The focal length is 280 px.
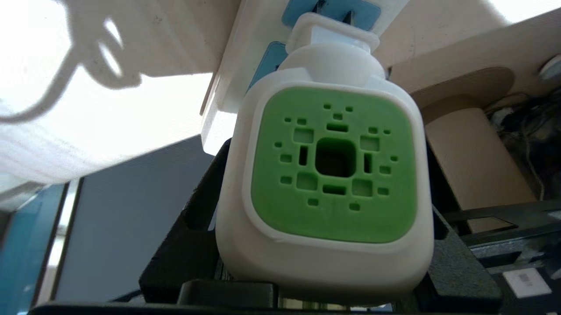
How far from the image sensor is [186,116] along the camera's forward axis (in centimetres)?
19.2

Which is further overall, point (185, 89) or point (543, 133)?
point (543, 133)

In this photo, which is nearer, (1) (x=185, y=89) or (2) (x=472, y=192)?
(1) (x=185, y=89)

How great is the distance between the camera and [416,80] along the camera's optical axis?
3.256 ft

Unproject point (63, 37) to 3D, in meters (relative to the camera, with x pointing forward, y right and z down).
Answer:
(0.132, -0.103, -0.057)

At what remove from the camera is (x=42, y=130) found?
180 millimetres

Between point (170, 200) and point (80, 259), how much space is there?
0.398 meters

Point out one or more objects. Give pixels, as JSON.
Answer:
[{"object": "power strip", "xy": [267, 65]}]

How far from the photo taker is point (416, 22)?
0.152 meters

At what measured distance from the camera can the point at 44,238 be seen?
42.23 inches

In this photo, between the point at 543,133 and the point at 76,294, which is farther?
the point at 543,133

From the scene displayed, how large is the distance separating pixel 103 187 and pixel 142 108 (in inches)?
44.04

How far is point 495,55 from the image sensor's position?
2.994 feet

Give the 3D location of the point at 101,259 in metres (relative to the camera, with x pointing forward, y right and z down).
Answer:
(0.979, -0.632, 0.353)

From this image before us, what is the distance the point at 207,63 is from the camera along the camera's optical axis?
158 mm

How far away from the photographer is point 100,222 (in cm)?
104.2

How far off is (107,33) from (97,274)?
1.094 metres

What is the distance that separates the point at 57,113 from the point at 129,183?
1.009m
